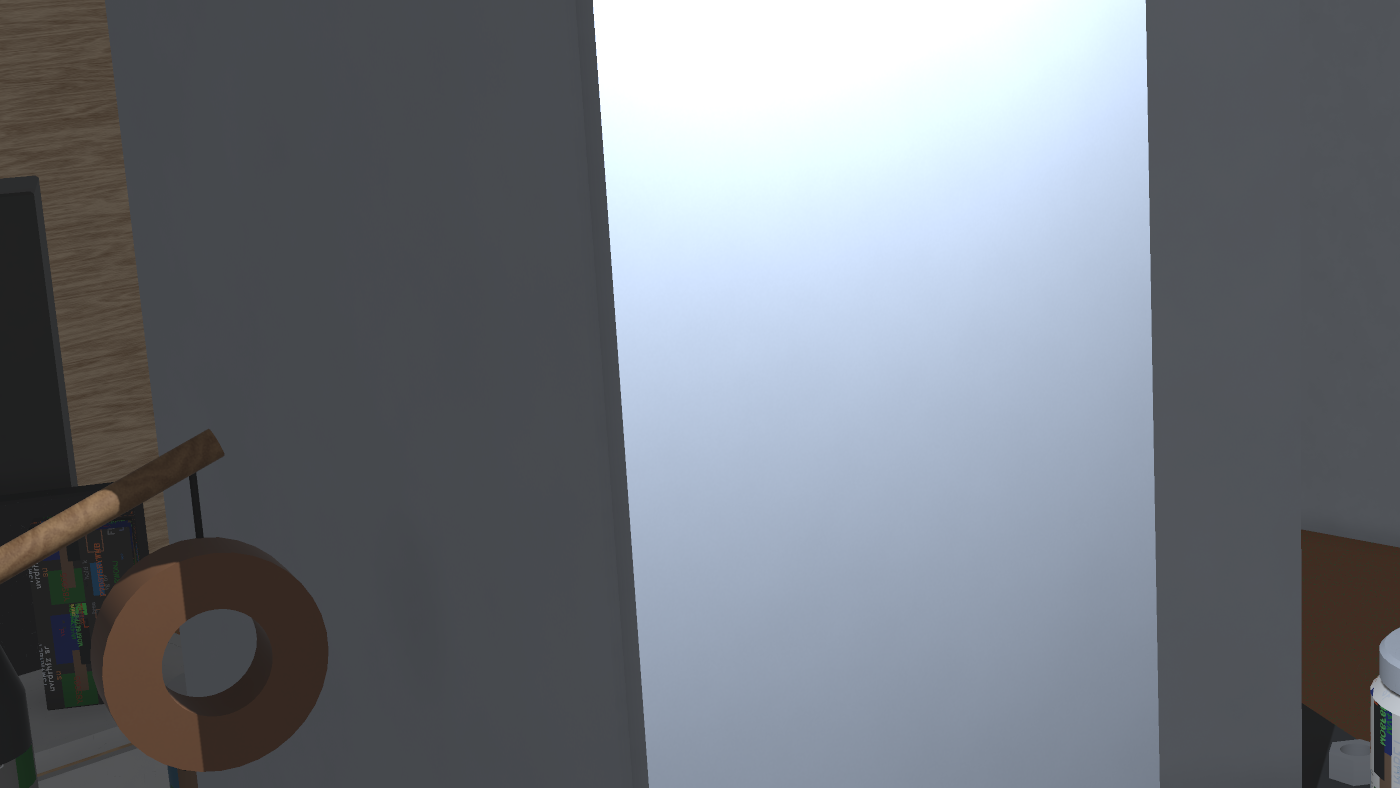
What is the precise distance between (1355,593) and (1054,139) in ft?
10.766

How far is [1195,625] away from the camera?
3.486 feet

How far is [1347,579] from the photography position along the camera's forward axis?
12.503ft

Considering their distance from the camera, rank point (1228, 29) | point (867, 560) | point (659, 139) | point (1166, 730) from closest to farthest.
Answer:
point (659, 139)
point (867, 560)
point (1228, 29)
point (1166, 730)

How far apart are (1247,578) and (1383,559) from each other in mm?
2993

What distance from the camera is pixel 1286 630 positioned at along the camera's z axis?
107.5cm

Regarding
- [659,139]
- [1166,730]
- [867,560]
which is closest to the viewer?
[659,139]

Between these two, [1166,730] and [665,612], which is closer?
[665,612]

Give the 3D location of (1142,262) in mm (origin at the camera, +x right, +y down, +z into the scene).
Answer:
(129, -38, 659)

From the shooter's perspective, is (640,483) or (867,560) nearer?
(640,483)

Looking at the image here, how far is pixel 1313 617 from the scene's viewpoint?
3.635 meters

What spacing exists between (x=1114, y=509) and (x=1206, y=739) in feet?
1.459

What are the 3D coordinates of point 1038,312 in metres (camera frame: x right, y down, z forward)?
(0.096, -0.023, 0.640)

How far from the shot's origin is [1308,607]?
3.684 meters

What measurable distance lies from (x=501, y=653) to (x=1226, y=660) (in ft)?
1.729

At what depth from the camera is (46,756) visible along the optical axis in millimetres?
1856

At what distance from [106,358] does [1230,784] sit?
309.2cm

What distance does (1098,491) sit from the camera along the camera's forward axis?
2.176ft

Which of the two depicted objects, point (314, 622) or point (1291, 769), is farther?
point (1291, 769)

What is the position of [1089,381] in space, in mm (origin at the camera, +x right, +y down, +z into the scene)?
(113, -4, 654)

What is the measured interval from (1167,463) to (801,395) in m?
0.483

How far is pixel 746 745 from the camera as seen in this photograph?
606 millimetres

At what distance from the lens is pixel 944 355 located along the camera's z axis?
2.044 feet
